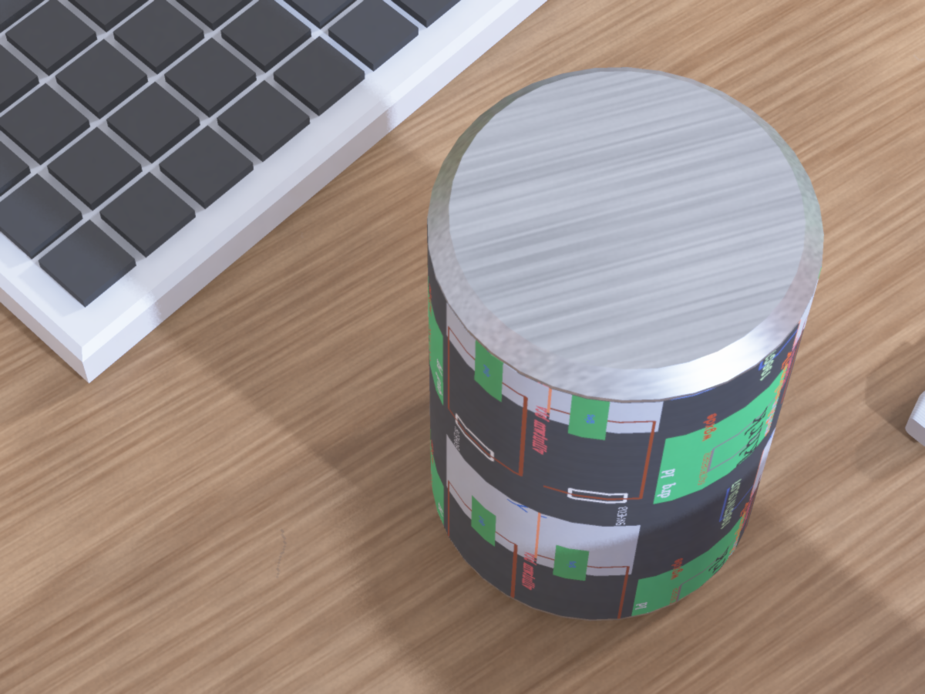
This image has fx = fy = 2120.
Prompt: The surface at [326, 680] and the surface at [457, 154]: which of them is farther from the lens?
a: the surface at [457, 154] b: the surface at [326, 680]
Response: b

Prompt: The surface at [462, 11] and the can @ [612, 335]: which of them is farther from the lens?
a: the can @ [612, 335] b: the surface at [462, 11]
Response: b

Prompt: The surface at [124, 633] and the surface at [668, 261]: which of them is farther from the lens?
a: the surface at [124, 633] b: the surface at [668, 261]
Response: a

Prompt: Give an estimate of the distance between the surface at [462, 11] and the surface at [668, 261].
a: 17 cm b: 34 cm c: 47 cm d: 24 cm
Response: a

